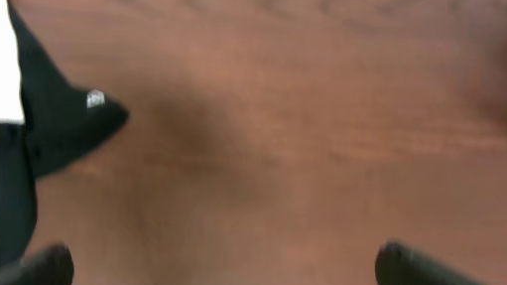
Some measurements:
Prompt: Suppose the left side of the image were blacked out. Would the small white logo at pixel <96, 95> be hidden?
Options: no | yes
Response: yes

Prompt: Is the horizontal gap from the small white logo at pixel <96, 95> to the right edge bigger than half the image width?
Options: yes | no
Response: yes

